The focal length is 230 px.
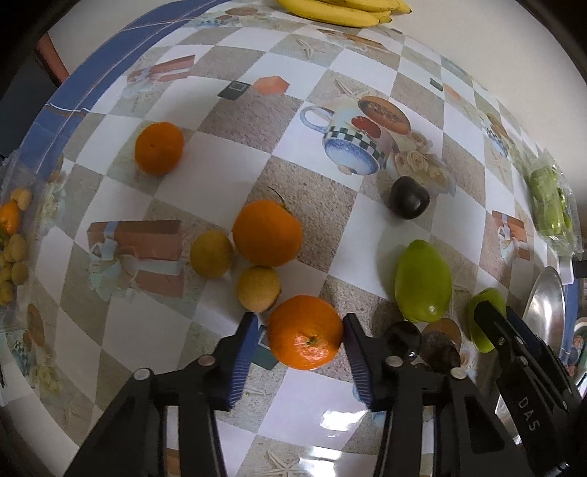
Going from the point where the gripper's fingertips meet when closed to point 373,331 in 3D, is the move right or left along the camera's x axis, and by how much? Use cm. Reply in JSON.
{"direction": "right", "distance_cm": 5.0}

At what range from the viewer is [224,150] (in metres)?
0.14

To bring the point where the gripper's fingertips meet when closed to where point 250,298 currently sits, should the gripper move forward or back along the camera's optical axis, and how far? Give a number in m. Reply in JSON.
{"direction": "back", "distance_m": 0.018}

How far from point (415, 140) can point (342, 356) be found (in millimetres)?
186

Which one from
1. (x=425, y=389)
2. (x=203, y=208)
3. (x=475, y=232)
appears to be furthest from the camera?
(x=475, y=232)

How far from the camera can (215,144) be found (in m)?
0.14

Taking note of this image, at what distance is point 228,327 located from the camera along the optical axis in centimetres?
12.7

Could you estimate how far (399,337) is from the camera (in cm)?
12.0

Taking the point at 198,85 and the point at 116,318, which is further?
the point at 198,85

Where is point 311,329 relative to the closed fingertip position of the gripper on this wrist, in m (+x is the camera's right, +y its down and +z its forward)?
(0.007, -0.001, -0.028)

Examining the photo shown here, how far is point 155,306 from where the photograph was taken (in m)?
0.12

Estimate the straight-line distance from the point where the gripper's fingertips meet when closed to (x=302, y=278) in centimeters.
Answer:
2.3

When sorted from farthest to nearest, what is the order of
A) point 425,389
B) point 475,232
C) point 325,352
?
point 475,232, point 325,352, point 425,389

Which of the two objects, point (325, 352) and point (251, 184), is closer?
point (325, 352)

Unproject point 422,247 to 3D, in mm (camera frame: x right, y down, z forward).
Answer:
(77, -7, 125)

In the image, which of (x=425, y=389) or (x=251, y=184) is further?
(x=251, y=184)

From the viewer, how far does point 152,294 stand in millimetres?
124

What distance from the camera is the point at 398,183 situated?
0.14 metres

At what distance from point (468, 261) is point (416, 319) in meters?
0.09

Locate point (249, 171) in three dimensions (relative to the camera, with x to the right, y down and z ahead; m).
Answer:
(-0.032, -0.058, 0.142)

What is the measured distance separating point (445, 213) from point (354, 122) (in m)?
0.11

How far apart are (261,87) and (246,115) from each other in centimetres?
3.7

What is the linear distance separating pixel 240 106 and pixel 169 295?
0.495ft

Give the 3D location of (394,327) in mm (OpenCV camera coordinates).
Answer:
(60, 44, 127)

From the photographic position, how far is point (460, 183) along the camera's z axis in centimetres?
16.2

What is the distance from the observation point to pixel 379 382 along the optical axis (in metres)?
0.07

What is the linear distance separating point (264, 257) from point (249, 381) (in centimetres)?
8.0
